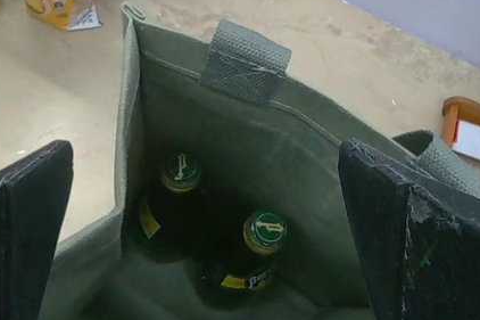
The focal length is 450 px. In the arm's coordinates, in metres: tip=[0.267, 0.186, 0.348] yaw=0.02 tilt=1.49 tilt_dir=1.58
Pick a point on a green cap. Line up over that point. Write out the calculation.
Green cap: pixel (182, 169)
Where the gripper would land: (157, 313)
Gap right in the picture ~ 0.004 m
Gap up in the picture ~ 0.063 m
Picture right, in the arm's axes = (cos(yaw), sin(yaw)) = (cos(0.02), sin(0.02)) = (1.000, 0.020)
Picture up, in the arm's axes = (-sin(yaw), cos(yaw)) = (-0.020, 1.000)
Move = gap right * picture right + gap up * picture up = 0.004 * (1.000, 0.020) + 0.063 * (-0.020, 1.000) = (0.003, 0.063) m
Target = tip + move = (0.267, 0.186) + (0.003, 0.063) = (0.270, 0.249) m
Distance to move = sqrt(0.003**2 + 0.063**2) = 0.063 m
Already lined up (within 0.02 m)? 0.063 >= 0.02, so no
